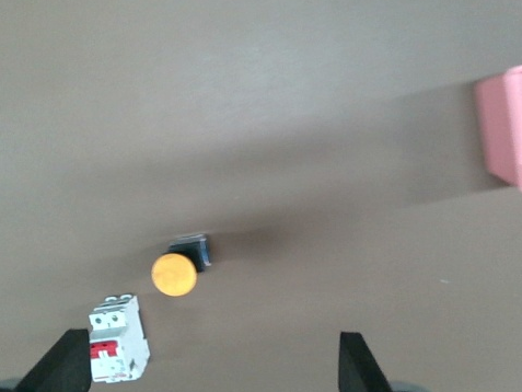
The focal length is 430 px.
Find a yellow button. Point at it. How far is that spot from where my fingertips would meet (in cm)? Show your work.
Where the fingertips would meet: pixel (218, 343), depth: about 16.4 cm
Yellow button: pixel (174, 275), depth: about 37.1 cm
Ahead = object depth - fingertip depth = 37.1 - 16.4 = 20.7 cm
Right of the fingertips: about -5.2 cm
Down from the fingertips: about 1.6 cm
Total distance = sqrt(ahead^2 + right^2 + down^2) = sqrt(20.7^2 + (-5.2)^2 + 1.6^2) = 21.4 cm
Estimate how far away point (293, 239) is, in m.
0.444
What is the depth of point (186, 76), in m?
0.419
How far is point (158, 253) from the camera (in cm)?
45.1
